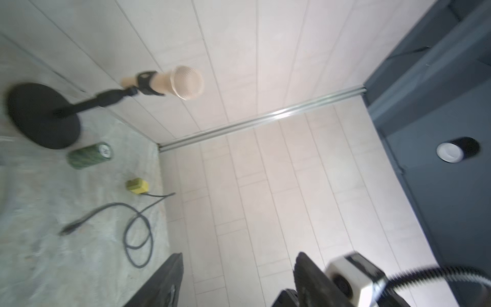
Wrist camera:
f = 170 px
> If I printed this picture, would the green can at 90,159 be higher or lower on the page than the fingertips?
higher
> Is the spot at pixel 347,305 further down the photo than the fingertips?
yes
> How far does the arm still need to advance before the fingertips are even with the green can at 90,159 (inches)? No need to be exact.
10 in
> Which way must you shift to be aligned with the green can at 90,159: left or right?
left
